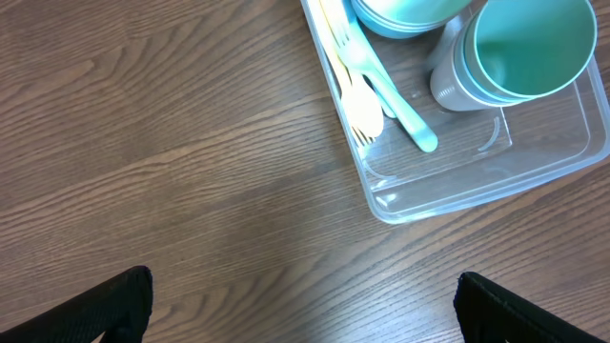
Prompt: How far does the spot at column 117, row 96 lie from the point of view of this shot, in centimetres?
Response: 33.3

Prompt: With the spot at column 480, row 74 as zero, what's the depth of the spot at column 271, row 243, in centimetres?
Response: 12.7

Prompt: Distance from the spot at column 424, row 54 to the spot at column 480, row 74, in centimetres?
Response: 12.6

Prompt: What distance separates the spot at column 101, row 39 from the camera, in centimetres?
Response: 33.2

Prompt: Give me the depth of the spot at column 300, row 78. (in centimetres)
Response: 32.5

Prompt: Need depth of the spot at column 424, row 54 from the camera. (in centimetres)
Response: 31.9

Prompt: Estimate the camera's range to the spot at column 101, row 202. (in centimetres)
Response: 33.8

